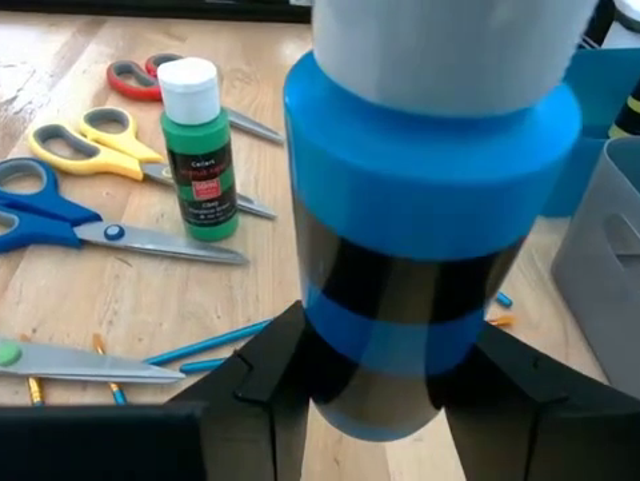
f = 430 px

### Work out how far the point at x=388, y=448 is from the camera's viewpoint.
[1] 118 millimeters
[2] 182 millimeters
2

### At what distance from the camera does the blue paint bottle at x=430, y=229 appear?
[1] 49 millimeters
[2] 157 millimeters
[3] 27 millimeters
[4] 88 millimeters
1

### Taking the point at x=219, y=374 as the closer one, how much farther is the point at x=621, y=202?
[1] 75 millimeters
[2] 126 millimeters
2

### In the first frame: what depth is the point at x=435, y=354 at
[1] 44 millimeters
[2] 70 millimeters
2

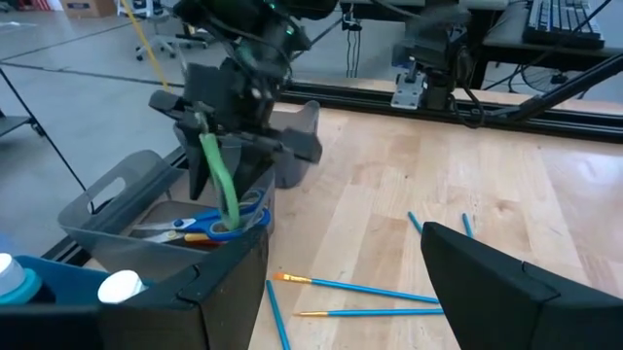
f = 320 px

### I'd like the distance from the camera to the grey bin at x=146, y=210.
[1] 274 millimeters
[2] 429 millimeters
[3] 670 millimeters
2

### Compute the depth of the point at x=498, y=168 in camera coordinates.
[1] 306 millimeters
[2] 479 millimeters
2

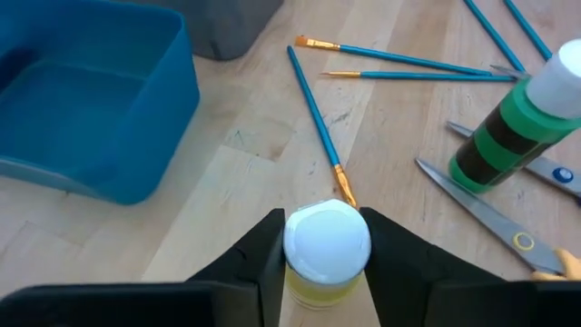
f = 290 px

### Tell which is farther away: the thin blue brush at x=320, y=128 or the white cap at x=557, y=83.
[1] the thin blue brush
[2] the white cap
1

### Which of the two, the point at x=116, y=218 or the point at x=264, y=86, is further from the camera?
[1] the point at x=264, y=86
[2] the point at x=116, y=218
1

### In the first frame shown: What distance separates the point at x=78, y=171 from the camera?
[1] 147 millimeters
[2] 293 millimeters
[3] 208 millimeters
2

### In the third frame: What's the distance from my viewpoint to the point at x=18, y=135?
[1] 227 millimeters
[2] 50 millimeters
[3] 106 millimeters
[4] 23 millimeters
1

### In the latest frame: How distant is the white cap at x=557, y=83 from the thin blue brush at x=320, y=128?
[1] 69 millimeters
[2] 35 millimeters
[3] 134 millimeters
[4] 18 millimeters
3

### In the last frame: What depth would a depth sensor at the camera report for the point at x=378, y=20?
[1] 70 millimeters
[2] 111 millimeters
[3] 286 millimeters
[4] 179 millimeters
3

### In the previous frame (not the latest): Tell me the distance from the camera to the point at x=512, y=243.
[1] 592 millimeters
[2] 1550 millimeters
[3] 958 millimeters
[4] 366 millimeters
4

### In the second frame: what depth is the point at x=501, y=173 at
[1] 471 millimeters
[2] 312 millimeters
1

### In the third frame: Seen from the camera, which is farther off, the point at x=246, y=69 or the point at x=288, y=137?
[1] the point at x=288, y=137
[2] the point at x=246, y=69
2

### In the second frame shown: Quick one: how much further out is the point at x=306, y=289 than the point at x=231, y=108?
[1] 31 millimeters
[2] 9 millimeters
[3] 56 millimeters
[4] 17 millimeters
3

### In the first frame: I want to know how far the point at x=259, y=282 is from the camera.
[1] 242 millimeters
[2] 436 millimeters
1

